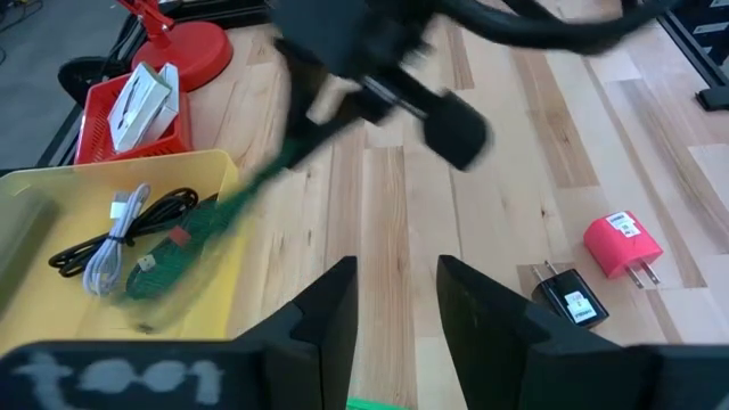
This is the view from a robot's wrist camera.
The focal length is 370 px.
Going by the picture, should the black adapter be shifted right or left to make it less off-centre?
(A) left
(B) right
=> A
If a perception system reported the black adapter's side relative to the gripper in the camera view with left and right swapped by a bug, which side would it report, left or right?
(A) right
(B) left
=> B
